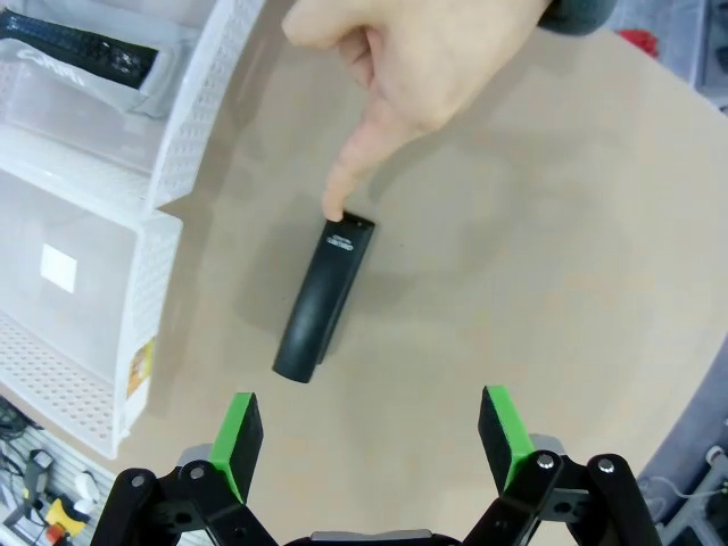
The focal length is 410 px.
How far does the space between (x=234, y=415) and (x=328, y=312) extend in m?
0.147

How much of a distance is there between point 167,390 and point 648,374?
440 millimetres

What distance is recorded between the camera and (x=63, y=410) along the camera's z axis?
0.957 ft

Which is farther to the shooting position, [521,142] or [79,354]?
[79,354]

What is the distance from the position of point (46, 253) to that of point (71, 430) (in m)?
0.172

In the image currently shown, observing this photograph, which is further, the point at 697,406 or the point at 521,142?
the point at 697,406

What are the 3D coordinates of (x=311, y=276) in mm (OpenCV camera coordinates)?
(-35, -1, 263)

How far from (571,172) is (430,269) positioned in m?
0.127

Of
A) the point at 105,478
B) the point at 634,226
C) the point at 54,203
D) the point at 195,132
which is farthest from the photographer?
the point at 105,478

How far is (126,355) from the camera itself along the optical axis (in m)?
0.253

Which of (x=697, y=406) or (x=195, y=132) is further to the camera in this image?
(x=697, y=406)

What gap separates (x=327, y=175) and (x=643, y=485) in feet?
6.309

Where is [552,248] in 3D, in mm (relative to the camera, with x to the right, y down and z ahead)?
(138, -23, 284)

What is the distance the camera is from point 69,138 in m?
0.287

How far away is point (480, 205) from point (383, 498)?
279 millimetres

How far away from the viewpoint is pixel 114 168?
280mm

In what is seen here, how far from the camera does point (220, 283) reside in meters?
0.312

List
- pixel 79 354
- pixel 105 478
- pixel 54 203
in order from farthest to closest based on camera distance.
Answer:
pixel 105 478 > pixel 79 354 > pixel 54 203

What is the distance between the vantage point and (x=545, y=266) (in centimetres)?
28.8

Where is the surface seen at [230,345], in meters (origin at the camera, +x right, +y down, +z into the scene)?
(-0.112, 0.054, 0.326)

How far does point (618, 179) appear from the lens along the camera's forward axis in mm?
266

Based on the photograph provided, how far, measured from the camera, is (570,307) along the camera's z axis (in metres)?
0.295

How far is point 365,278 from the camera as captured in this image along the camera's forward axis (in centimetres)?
30.2
